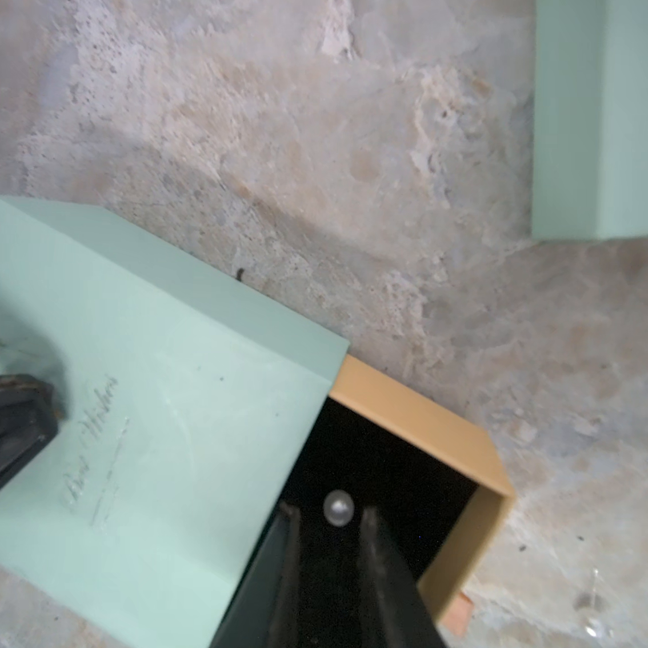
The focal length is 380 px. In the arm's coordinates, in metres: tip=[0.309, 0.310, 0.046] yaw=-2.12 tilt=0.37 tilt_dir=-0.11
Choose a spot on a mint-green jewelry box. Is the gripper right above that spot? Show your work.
Mint-green jewelry box: at (164, 444)
Where the gripper would land: (340, 516)
Offset right in the image ≈ -0.043 m
Offset up in the image ≈ 0.020 m
Image right, in the arm's axes = (cos(yaw), sin(yaw)) = (cos(-2.12), sin(-2.12)) = (-0.522, -0.853)
Image up, in the arm's axes = (-sin(yaw), cos(yaw)) = (0.853, -0.522)
Move = offset right × image right + offset up × image up = -0.043 × (-0.522, -0.853) + 0.020 × (0.853, -0.522) = (0.040, 0.026) m
Target = tip + move = (0.309, 0.310) + (0.040, 0.026) = (0.349, 0.336) m
Distance to move = √(0.040² + 0.026²) = 0.048 m
Lined up (within 0.02 m)? 0.048 ≥ 0.02, so no
